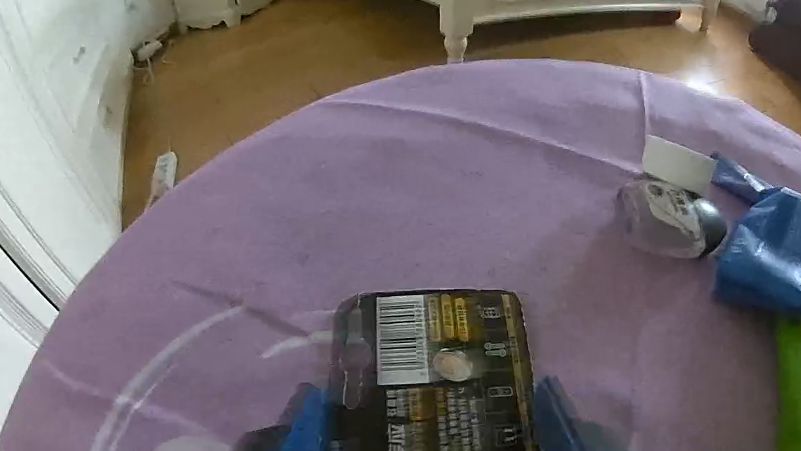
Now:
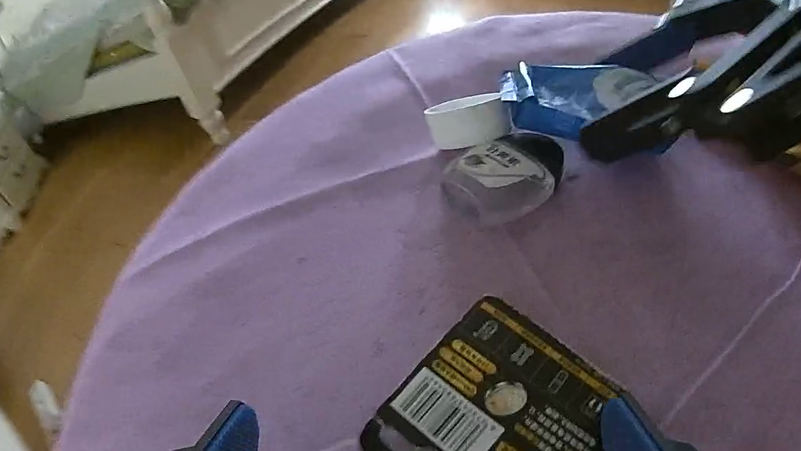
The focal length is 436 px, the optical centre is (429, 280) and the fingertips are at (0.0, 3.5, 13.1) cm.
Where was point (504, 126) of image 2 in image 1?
[701, 186]
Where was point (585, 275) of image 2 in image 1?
[676, 334]
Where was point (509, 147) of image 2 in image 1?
[688, 200]
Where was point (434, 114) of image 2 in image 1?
[655, 142]
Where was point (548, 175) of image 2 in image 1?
[702, 240]
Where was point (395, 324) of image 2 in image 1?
[516, 269]
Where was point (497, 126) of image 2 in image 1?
[697, 182]
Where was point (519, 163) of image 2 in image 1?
[687, 216]
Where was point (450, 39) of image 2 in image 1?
[694, 96]
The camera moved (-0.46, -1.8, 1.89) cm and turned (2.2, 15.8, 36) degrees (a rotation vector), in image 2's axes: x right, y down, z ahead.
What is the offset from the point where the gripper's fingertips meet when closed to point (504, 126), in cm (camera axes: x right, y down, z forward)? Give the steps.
Same point in image 1: (701, 186)
Lens distortion: too large to triangulate
Estimated depth ≈ 15.6 cm
Right of the camera ≈ 2.9 cm
Down from the camera ≈ -5.8 cm
From the fingertips = (right, down, depth) − fingertips = (2.9, -5.8, 15.6) − (0.0, 3.5, 13.1) = (2.9, -9.3, 2.5) cm
Between the fingers? no
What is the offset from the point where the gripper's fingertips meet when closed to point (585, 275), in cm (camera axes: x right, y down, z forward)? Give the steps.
Same point in image 1: (676, 334)
Lens distortion: too large to triangulate
Estimated depth ≈ 13.1 cm
Right of the camera ≈ 4.9 cm
Down from the camera ≈ -0.2 cm
From the fingertips = (right, down, depth) − fingertips = (4.9, -0.2, 13.1) − (0.0, 3.5, 13.1) = (4.9, -3.7, 0.0) cm
Between the fingers? no
